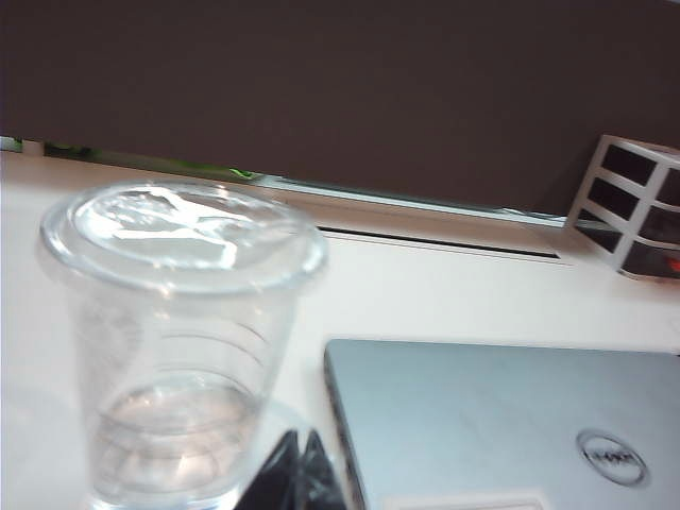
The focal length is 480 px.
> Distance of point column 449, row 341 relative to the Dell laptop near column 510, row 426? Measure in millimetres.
Around 119 millimeters.
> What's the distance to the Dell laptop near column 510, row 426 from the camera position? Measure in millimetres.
Around 299 millimeters.
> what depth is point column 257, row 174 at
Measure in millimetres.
Around 693 millimeters.
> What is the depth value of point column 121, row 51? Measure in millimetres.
Around 561 millimeters.
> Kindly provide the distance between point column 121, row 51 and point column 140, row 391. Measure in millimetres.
Around 440 millimeters.
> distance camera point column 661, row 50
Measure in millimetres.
Around 663 millimeters.
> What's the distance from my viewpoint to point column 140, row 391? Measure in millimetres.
Around 289 millimeters.
